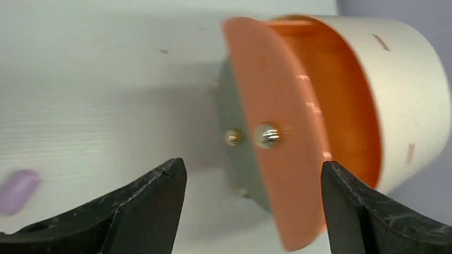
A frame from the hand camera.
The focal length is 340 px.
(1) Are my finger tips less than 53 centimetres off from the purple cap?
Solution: yep
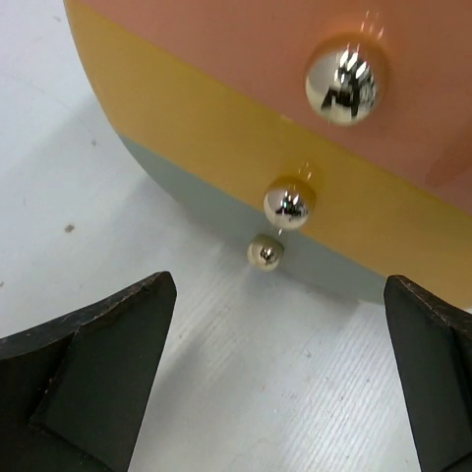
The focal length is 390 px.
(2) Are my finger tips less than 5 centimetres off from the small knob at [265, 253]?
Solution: nope
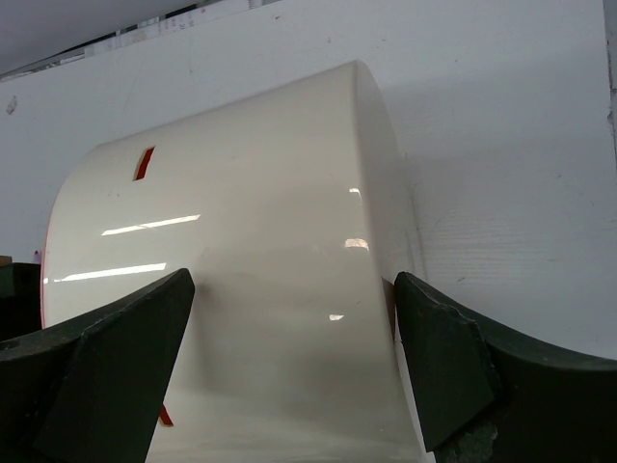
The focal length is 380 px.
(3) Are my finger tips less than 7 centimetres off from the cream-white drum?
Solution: yep
